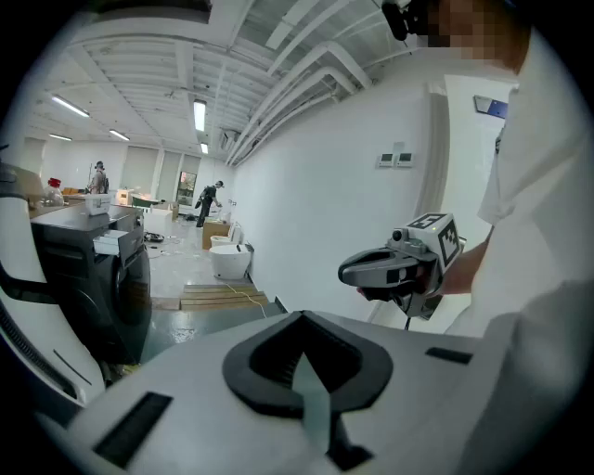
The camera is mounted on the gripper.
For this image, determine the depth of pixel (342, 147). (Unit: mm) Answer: 966 mm.
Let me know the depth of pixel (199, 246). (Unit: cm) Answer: 288.7 cm.
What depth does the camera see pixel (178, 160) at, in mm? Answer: 3917 mm.
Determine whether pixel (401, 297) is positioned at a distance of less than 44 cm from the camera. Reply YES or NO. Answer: YES.
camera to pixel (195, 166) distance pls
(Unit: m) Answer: 4.246 m.
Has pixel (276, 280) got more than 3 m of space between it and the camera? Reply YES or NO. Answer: NO.
